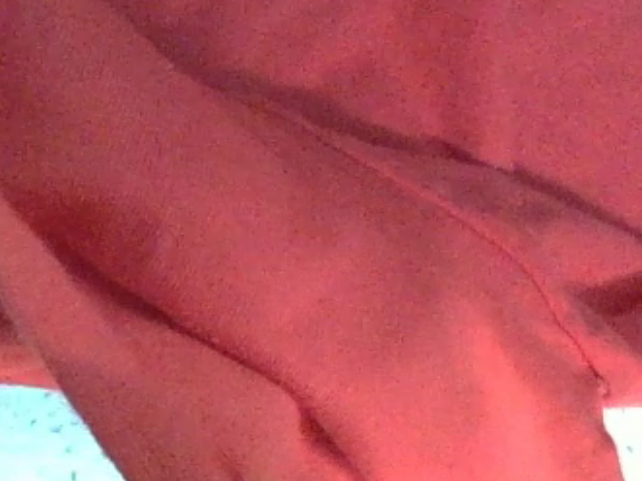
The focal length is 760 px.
deeper of the spot at pixel x=243, y=74 and the spot at pixel x=639, y=373:
The spot at pixel x=639, y=373.
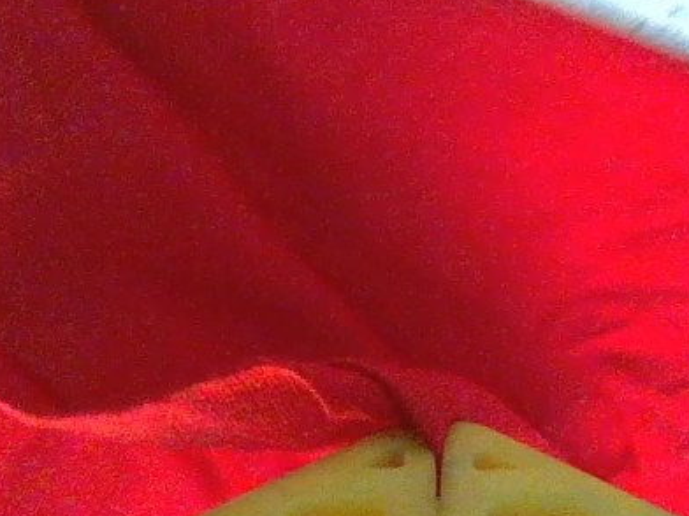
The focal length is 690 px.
deeper of the spot at pixel x=389, y=480 and the spot at pixel x=55, y=408:
The spot at pixel x=55, y=408.
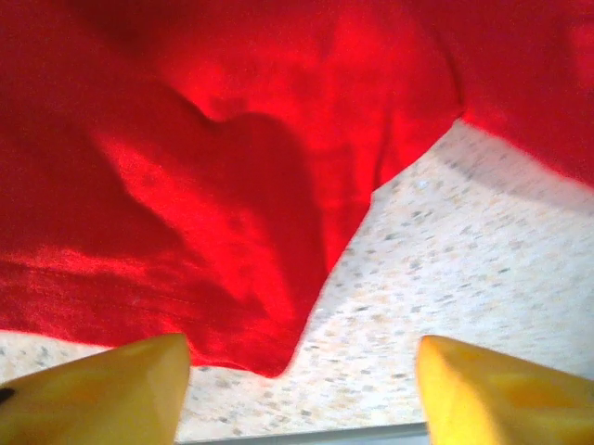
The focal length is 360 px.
deeper of the spot at pixel x=442, y=194 and the spot at pixel x=430, y=54:
The spot at pixel x=442, y=194.
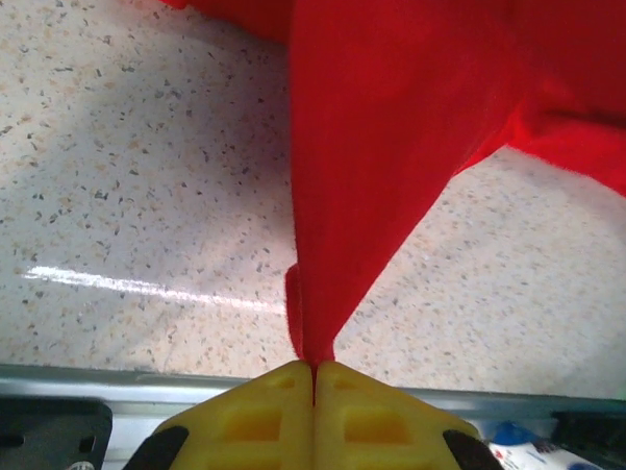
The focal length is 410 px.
deeper of the spot at pixel x=29, y=290 and the spot at pixel x=470, y=120:
The spot at pixel x=470, y=120.
